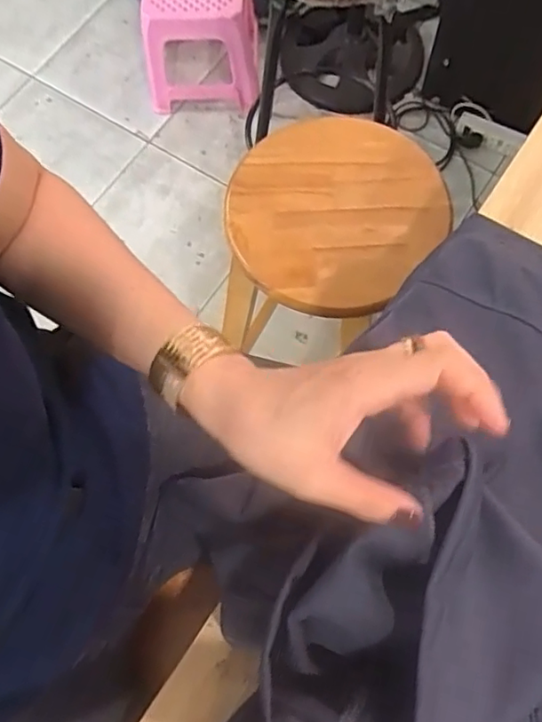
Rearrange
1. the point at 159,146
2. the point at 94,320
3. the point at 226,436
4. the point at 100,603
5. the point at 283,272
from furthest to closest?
the point at 159,146 > the point at 283,272 > the point at 100,603 > the point at 94,320 > the point at 226,436

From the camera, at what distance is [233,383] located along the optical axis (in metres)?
0.302

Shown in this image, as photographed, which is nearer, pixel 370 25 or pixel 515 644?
pixel 515 644

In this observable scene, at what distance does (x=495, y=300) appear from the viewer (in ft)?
1.410

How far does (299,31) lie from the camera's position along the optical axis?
1.586 meters

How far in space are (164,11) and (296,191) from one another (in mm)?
863

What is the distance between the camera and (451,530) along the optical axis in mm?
298

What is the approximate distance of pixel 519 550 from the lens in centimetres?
31.7

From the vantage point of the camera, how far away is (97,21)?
5.518 ft

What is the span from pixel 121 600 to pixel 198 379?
0.730 feet

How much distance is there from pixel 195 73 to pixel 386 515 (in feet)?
5.478

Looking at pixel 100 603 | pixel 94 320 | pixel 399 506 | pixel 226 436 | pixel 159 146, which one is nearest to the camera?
pixel 399 506

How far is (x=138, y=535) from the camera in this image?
43.9cm

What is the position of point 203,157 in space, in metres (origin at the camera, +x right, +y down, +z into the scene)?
(-0.163, -0.496, 1.494)

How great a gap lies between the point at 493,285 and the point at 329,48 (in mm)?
1395

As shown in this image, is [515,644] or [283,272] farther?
[283,272]

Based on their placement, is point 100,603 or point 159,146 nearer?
point 100,603

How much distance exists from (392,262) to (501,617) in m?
0.493

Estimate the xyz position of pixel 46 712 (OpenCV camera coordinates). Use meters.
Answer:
(-0.161, 0.253, 0.414)

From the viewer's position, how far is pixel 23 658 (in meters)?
0.380

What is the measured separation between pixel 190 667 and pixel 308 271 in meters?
0.458

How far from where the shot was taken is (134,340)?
35.3 centimetres

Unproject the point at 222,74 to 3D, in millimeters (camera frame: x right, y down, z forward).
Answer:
(-130, -774, 1663)
